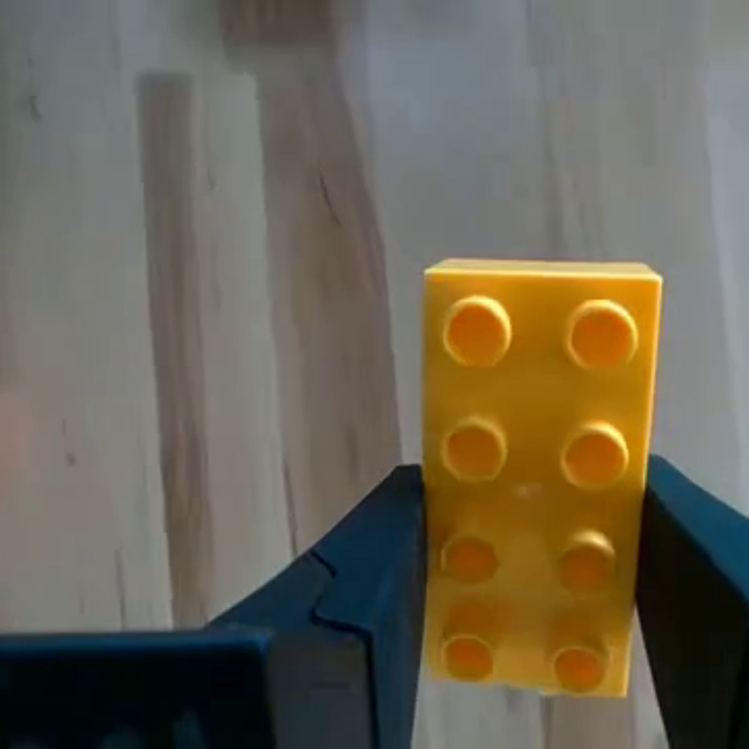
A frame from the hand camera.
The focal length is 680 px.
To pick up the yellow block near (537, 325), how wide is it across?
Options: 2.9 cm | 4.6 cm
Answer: 2.9 cm
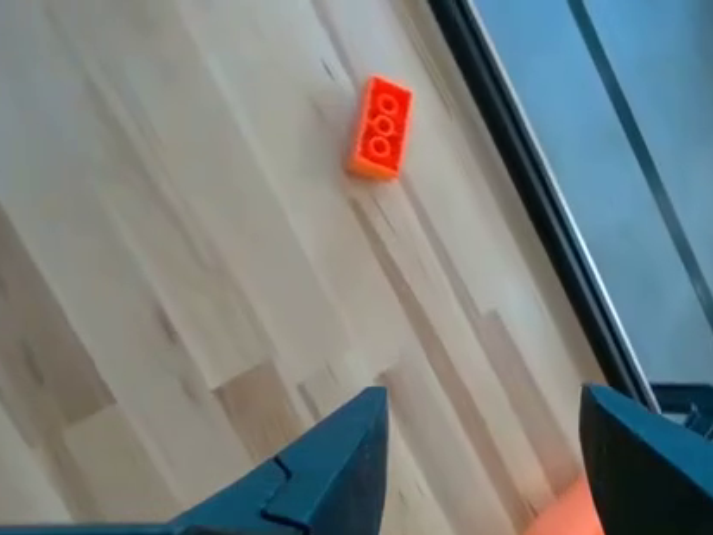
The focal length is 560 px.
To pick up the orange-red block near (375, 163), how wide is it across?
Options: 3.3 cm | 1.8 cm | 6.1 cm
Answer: 3.3 cm
